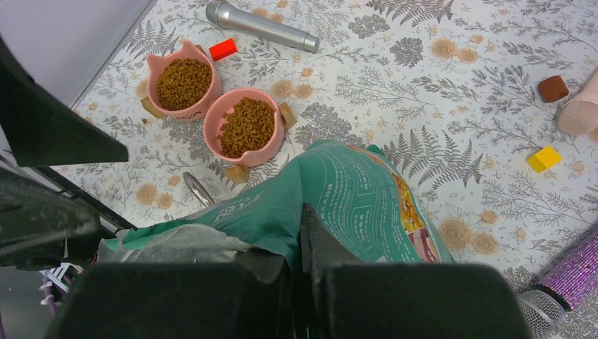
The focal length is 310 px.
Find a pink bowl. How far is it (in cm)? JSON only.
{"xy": [252, 158], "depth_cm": 46.1}
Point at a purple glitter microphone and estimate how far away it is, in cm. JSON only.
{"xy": [561, 291], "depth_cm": 36.1}
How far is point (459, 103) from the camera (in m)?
0.491
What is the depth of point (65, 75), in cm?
65.7
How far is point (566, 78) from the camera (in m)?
0.474
